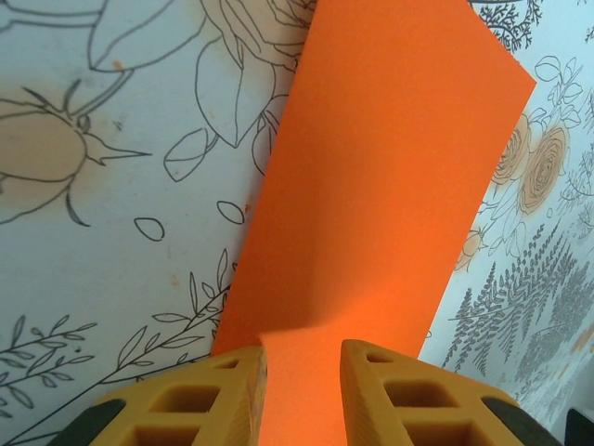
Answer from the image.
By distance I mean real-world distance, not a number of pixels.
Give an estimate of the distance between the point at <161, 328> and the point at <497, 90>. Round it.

roughly 12 cm

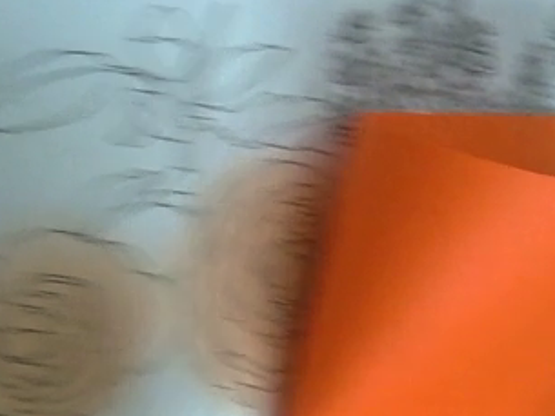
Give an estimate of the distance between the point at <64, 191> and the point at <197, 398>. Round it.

roughly 4 cm

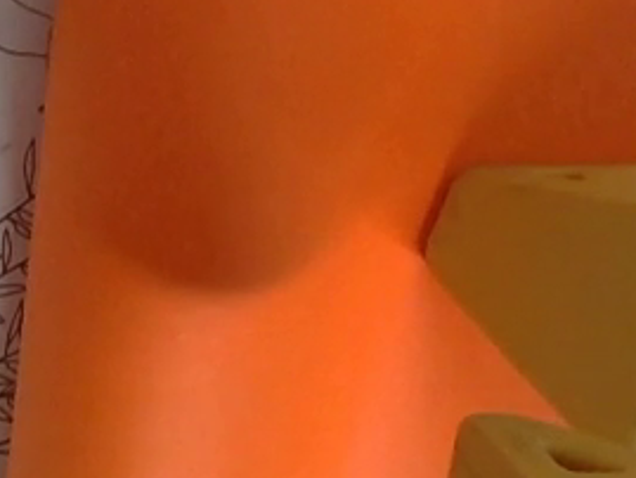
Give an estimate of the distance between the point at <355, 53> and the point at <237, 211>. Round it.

roughly 2 cm

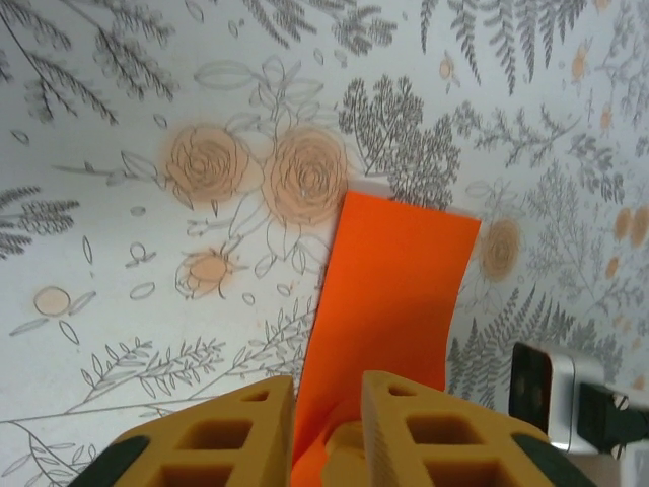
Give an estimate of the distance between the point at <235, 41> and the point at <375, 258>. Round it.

roughly 11 cm

